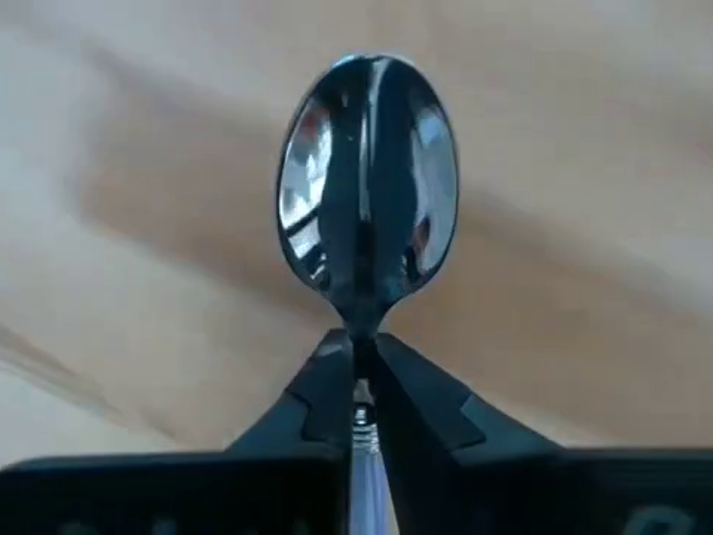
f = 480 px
### Camera distance of the orange-handled spoon at (361, 177)? Report lengths in centimetres. A rough figure will do. Say it as you would aloud.
nine centimetres

### What's the spatial distance between the surface at (109, 330) and the orange-handled spoon at (361, 177)? Report lengths in centimetres. A rough figure will do. Say it as you would aloud.
eight centimetres

### Say how far the surface at (553, 176) is from the surface at (6, 135). Report lengths in centimetres. A rough figure will do. Say it as you would aloud.
thirteen centimetres

### How much distance separates the camera from the surface at (553, 176)? Report lengths in centimetres. A rough figure will do. Say it as you would aloud.
eleven centimetres

### Estimate the distance between the camera and the surface at (110, 195). Report lengths in centimetres. A rough figure will do. Say it as you would aloud.
eleven centimetres

### Now find how far the surface at (535, 122) is from the surface at (608, 333). Report lengths in centimetres. A rough figure will do. Say it as you would aloud.
five centimetres

### What's the z-distance of the surface at (6, 135) from the camera? Report lengths in centimetres. A rough figure will do. Say it as you would aloud.
eleven centimetres

